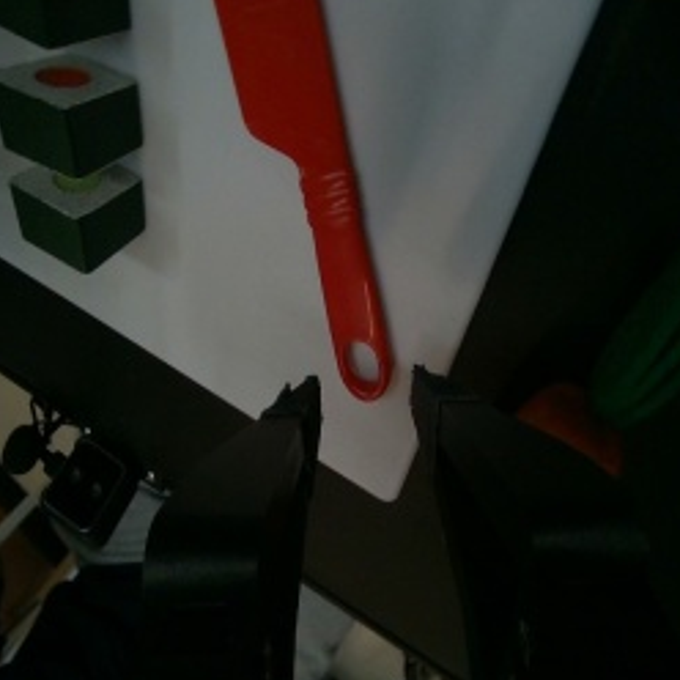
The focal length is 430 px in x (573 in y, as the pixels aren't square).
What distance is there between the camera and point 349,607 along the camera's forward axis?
28.5 centimetres

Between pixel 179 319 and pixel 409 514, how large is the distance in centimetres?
14.4

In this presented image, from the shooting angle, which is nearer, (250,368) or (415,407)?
(415,407)

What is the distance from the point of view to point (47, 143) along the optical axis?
0.156 m

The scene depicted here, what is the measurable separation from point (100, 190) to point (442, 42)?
0.141 m

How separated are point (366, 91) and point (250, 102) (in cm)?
4.2

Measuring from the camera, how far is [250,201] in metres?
0.178

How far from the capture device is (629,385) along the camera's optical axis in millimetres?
131

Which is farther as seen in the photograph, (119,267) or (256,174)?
(119,267)

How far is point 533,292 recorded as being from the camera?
150 millimetres

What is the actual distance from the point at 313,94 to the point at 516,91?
65 mm

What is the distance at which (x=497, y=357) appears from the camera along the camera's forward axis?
0.167 m

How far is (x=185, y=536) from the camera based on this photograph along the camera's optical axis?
0.071 meters

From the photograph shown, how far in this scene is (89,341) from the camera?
277 mm

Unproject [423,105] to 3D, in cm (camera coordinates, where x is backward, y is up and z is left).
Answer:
(-13.5, 5.6, -2.6)

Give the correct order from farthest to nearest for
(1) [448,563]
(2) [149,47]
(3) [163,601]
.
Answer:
1. (1) [448,563]
2. (2) [149,47]
3. (3) [163,601]

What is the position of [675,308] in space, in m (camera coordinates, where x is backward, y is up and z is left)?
(-0.118, 0.007, -0.094)

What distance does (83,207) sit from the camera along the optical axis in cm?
17.0

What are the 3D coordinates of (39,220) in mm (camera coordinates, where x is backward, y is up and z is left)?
(-172, 36, 120)

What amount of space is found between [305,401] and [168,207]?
0.396 feet

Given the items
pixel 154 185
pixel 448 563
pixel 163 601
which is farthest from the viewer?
pixel 448 563

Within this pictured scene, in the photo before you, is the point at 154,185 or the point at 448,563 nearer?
the point at 154,185

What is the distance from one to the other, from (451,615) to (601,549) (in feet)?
0.664
